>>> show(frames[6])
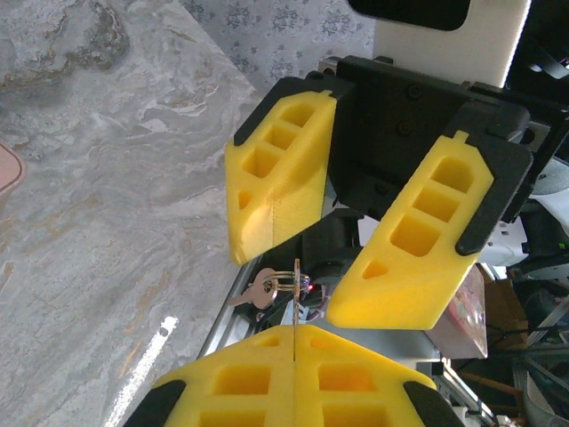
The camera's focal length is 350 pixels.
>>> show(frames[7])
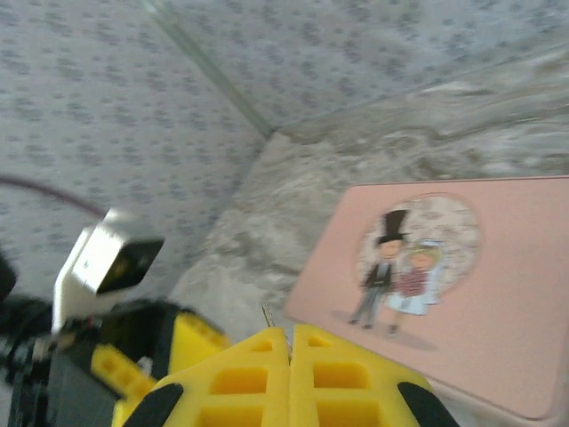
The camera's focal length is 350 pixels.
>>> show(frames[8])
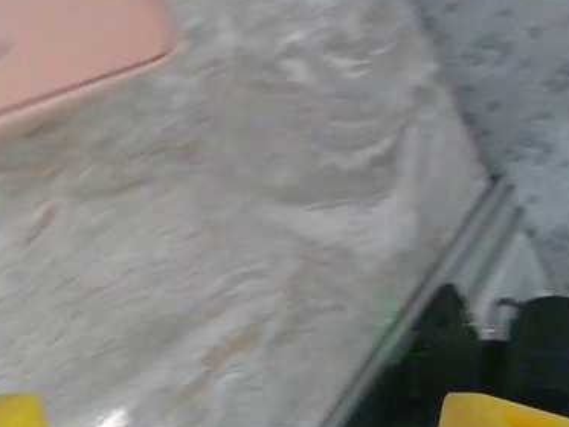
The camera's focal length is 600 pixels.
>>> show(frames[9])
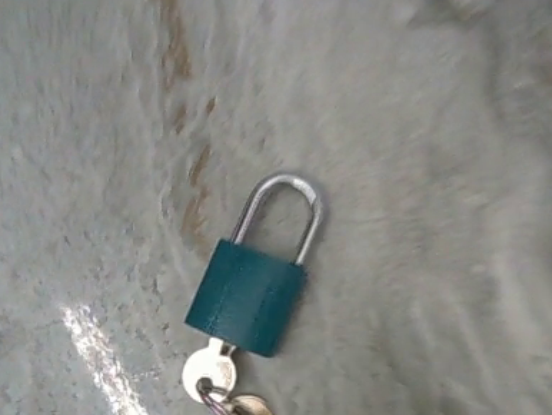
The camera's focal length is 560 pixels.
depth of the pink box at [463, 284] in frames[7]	26 centimeters
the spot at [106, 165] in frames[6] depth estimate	38 centimeters
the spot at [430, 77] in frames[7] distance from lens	56 centimeters
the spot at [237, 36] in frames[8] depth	40 centimeters
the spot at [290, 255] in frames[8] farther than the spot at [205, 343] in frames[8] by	7 centimeters
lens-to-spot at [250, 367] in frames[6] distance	7 centimeters
